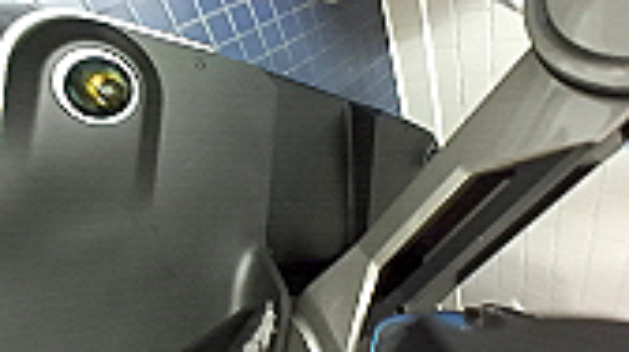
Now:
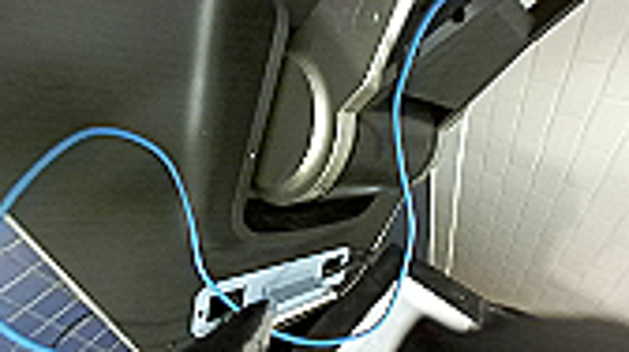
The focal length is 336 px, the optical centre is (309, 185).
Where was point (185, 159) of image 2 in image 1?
out of view
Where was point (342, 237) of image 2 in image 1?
out of view
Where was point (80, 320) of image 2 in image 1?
out of view
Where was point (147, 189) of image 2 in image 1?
out of view
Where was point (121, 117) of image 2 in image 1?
out of view
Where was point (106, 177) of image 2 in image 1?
out of view
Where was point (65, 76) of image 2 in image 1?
out of view
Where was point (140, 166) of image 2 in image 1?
out of view
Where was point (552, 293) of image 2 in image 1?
out of view
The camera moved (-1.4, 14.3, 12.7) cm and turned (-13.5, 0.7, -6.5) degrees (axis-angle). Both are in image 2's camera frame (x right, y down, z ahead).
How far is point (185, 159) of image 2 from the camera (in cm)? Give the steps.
Same point in image 1: out of view, so can't triangulate
Depth ≈ 24.7 cm
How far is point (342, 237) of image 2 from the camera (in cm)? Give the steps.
Same point in image 1: out of view, so can't triangulate
Depth ≈ 43.8 cm
